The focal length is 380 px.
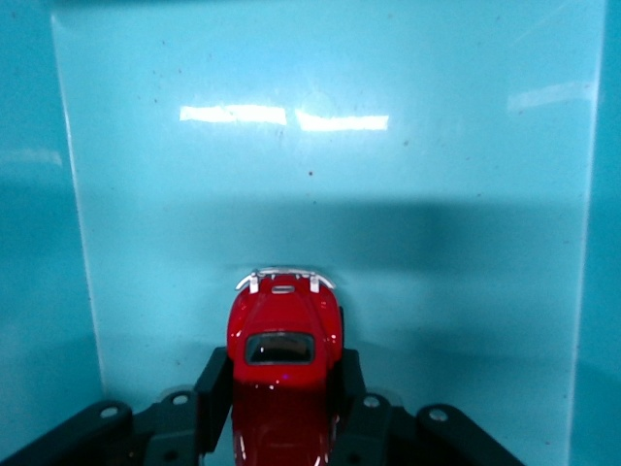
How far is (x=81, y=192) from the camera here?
0.166 m

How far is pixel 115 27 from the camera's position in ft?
0.503

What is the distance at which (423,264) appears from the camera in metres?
0.161

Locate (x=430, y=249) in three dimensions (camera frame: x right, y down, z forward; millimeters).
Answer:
(50, 6, 160)

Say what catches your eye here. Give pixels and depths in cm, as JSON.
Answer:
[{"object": "toy", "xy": [284, 335], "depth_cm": 12.8}, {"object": "box", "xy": [321, 175], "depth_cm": 15.8}]

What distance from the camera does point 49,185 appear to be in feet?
0.503

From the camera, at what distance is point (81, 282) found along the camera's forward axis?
0.559ft

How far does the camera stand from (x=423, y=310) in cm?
16.4

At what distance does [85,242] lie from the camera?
170 millimetres

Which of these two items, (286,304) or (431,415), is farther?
(286,304)

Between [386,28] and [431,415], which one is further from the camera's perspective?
[386,28]

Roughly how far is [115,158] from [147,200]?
0.073 feet

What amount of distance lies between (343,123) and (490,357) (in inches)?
4.76

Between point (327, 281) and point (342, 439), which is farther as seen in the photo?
point (327, 281)

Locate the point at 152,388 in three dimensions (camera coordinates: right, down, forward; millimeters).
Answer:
(-77, 74, 180)

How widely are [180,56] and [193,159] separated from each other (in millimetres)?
42

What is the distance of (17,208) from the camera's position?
5.52 inches

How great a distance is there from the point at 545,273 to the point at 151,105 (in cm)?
18.1
